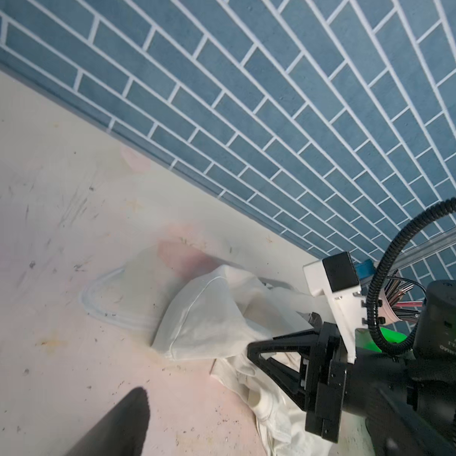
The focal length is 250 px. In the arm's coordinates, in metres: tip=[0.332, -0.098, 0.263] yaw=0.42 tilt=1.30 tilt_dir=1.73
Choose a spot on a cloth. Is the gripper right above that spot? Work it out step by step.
Cloth: at (224, 312)
Going straight down, the gripper lands: below the picture
Gap right in the picture ≈ 0.095 m
Gap up in the picture ≈ 0.129 m
Picture right, in the arm's axes = (cos(yaw), sin(yaw)) = (cos(0.42), sin(0.42)) = (0.913, 0.408)
Picture up, in the arm's axes = (-sin(yaw), cos(yaw)) = (-0.408, 0.913)
Move = gap right · picture right + gap up · picture up = 0.095 · (0.913, 0.408) + 0.129 · (-0.408, 0.913) = (0.034, 0.157) m
Target = tip + move = (0.332, -0.098) + (0.034, 0.157) = (0.366, 0.059) m
Length of the move = √(0.034² + 0.157²) = 0.161 m
Lined up (within 0.02 m)? 0.161 ≥ 0.02, so no
